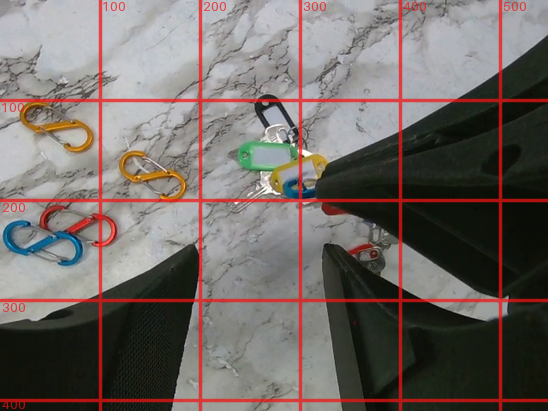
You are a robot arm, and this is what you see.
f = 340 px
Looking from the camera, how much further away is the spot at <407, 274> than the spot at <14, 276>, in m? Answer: Roughly 0.052m.
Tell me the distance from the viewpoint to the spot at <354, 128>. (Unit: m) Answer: Roughly 0.286m.
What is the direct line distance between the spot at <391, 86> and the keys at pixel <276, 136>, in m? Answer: Roughly 0.121m.
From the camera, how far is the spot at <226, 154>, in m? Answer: Roughly 0.262m.
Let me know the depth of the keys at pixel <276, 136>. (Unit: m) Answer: Roughly 0.268m.
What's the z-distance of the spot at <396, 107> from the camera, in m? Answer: Roughly 0.298m.
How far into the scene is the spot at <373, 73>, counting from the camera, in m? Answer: Roughly 0.300m.
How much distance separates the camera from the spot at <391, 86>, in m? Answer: Roughly 0.301m.
